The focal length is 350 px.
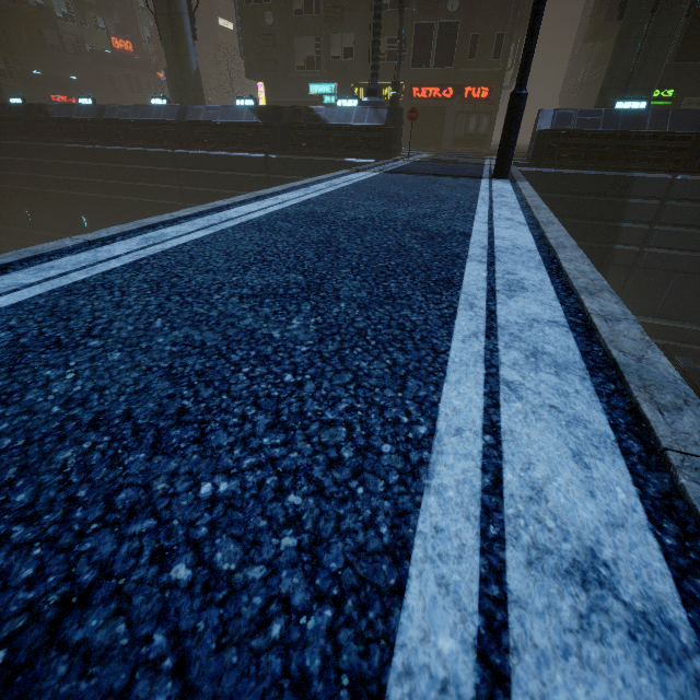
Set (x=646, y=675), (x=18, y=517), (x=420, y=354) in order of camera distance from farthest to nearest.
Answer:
(x=420, y=354)
(x=18, y=517)
(x=646, y=675)

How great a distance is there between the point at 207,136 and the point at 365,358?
22.4m

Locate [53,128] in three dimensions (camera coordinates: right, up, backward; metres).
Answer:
(-19.06, 14.22, -22.47)

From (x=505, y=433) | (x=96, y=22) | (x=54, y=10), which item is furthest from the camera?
(x=96, y=22)

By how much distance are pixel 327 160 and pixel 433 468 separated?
18980mm

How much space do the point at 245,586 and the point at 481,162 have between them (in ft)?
56.7

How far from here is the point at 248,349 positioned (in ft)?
6.21

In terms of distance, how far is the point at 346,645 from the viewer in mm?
815

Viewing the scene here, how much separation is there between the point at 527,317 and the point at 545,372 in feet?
2.11

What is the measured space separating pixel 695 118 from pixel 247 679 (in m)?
20.6

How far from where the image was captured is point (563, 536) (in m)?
1.05

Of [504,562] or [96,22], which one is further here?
[96,22]

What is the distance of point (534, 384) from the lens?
5.54 feet

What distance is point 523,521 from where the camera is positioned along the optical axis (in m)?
1.09

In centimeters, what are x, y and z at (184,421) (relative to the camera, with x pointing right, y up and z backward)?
(-67, -29, -142)

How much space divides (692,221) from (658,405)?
60.5ft

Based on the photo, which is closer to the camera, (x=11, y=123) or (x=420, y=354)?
(x=420, y=354)

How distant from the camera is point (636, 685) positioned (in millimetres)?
772

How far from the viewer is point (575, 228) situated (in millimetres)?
15461

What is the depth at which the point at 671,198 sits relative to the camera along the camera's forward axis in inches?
550

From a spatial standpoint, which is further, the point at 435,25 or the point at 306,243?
the point at 435,25

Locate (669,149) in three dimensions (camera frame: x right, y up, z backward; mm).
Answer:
(12597, 7903, -13781)

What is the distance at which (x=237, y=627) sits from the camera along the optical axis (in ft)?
2.76
